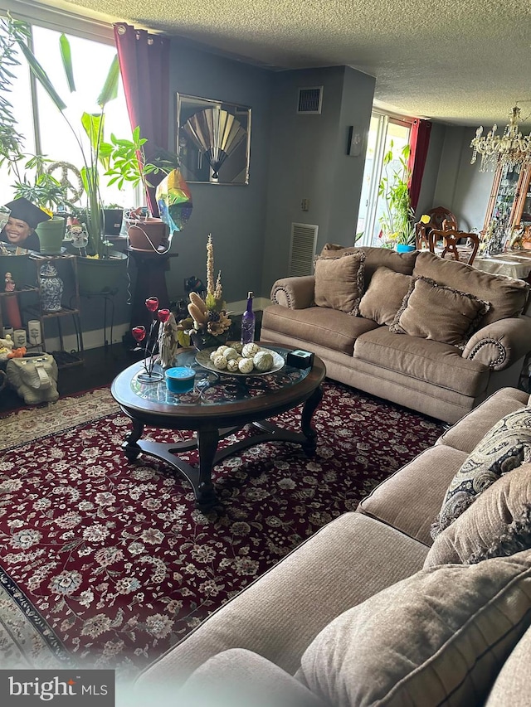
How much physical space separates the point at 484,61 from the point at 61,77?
328cm

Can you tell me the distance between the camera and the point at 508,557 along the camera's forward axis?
91 centimetres

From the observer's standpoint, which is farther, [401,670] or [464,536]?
[464,536]

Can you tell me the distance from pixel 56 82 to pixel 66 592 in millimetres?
3360

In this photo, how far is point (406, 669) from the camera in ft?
2.23

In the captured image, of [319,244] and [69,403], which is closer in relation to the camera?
[69,403]

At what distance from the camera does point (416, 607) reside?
0.78m

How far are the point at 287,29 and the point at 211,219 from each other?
5.66ft

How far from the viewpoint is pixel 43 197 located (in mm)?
3357

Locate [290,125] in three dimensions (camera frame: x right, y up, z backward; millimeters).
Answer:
(249, 2241, -4875)

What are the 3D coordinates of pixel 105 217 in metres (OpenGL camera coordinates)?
(-1.26, 1.07, -3.91)

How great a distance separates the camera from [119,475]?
236cm

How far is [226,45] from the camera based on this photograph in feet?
13.1

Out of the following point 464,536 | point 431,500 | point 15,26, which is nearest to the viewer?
point 464,536

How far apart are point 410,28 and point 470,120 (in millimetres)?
5019

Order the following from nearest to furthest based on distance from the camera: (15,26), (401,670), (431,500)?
1. (401,670)
2. (431,500)
3. (15,26)

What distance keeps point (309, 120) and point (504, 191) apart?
4836 mm

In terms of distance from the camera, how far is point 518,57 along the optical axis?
382 cm

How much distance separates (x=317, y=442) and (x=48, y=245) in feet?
7.42

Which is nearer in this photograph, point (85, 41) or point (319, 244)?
point (85, 41)

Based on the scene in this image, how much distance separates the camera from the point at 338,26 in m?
3.33

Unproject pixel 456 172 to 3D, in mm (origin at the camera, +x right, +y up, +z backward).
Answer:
(3278, 3100, -8508)

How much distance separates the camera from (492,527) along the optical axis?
105 cm
